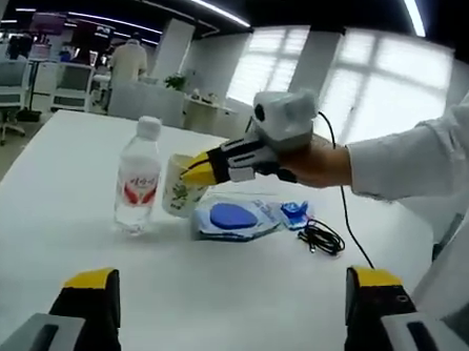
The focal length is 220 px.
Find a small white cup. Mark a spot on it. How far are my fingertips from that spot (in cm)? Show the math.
Where the fingertips would meet: pixel (228, 260), depth: about 12.4 cm
Small white cup: pixel (181, 197), depth: about 31.3 cm
Forward = object depth - fingertip depth = 31.3 - 12.4 = 18.9 cm
Right of the fingertips: about -7.2 cm
Down from the fingertips: about -1.8 cm
Total distance = sqrt(forward^2 + right^2 + down^2) = sqrt(18.9^2 + (-7.2)^2 + (-1.8)^2) = 20.3 cm
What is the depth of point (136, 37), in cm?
228.6
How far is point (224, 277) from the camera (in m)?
0.30
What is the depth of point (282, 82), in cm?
350.8
